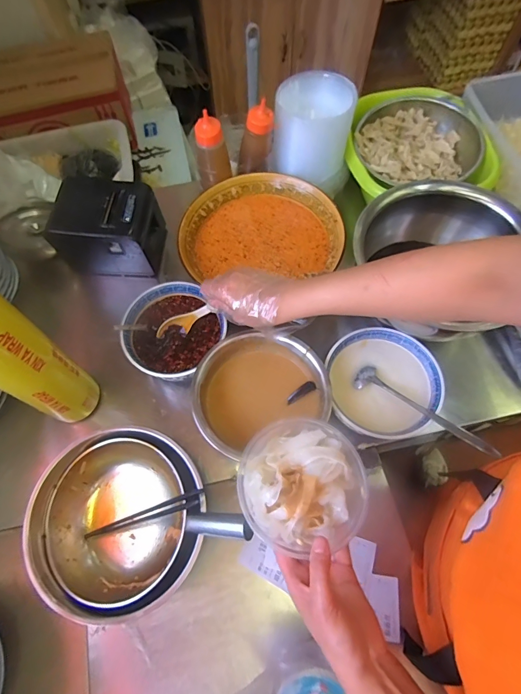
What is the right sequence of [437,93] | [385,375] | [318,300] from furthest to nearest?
1. [437,93]
2. [385,375]
3. [318,300]

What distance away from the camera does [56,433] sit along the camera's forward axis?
660 millimetres

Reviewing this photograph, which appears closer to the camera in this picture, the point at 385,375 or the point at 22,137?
the point at 385,375

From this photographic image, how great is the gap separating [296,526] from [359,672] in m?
0.130

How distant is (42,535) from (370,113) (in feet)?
3.196

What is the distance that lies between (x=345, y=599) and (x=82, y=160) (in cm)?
111.5

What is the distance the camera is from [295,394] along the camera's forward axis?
610mm

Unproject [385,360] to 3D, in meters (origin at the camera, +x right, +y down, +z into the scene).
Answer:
(0.207, 0.023, 0.633)

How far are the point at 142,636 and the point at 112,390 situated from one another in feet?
1.270

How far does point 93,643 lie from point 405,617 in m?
0.442

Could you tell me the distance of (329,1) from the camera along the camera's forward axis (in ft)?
5.074

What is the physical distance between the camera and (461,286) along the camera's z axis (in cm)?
37.9

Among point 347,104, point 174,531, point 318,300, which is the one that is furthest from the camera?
point 347,104

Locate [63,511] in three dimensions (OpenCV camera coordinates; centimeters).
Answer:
(-30.4, 25.4, 54.8)

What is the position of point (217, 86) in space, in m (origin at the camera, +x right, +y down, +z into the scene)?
(-0.207, -1.224, 1.759)

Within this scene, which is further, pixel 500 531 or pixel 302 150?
pixel 302 150

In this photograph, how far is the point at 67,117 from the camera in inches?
38.28

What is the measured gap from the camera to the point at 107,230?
663 millimetres

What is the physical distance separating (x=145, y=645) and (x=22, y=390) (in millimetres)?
400

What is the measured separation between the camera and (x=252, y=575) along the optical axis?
54.9 centimetres

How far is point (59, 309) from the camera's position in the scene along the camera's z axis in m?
0.859

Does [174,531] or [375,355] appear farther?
[375,355]

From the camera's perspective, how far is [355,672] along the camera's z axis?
33.6cm
